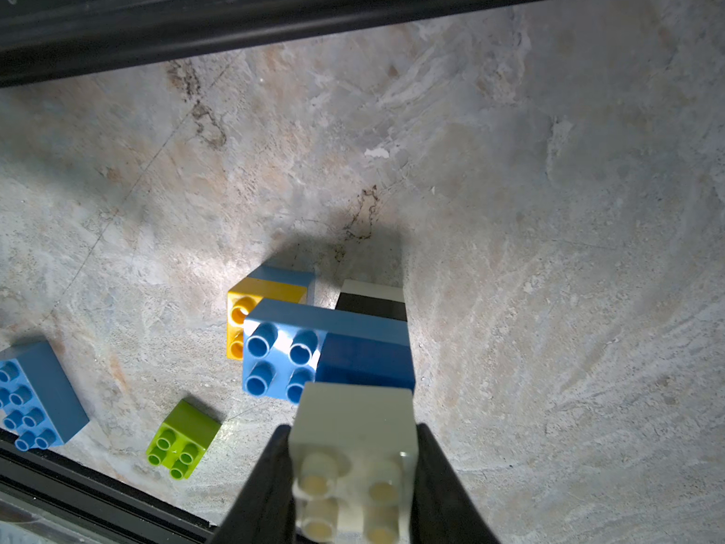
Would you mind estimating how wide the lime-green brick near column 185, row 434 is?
~1.3 inches
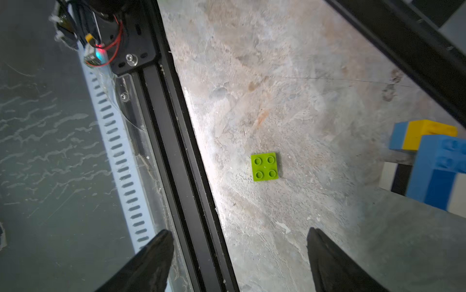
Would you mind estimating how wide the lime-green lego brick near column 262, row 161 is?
~1.3 inches
